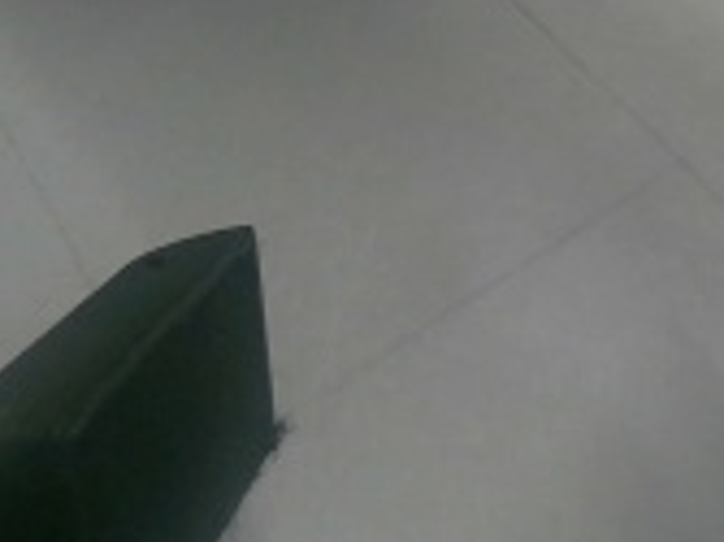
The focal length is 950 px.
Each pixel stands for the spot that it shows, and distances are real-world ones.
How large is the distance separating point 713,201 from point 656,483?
52mm

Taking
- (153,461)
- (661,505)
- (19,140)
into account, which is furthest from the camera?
(19,140)

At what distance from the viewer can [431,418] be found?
14.6 cm

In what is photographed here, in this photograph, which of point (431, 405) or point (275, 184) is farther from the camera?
point (275, 184)

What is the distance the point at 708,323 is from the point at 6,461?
0.364ft

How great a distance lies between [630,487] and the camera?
5.33 inches

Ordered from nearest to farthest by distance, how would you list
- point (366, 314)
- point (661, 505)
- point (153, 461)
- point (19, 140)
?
point (153, 461)
point (661, 505)
point (366, 314)
point (19, 140)

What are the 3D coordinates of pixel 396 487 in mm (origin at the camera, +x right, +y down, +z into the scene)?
(6, 32, 142)

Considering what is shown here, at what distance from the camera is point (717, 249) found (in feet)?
0.499

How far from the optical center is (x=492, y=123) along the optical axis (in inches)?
6.81

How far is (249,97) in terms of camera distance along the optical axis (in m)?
0.185

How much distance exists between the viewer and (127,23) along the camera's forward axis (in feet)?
0.653

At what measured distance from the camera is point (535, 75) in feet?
0.580

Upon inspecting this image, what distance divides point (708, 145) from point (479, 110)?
43mm

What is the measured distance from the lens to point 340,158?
0.174m

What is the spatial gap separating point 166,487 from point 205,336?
0.013 meters

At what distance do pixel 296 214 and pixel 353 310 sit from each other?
22 millimetres

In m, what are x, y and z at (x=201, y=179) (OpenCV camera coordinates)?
(-0.027, -0.016, 0.176)

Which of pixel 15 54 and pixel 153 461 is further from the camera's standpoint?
pixel 15 54

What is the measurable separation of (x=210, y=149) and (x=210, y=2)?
0.124 ft

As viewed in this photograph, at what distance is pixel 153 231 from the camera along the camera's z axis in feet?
0.564

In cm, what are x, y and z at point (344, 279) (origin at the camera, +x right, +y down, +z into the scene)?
(-0.2, 0.1, 16.1)

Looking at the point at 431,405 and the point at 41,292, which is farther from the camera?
the point at 41,292
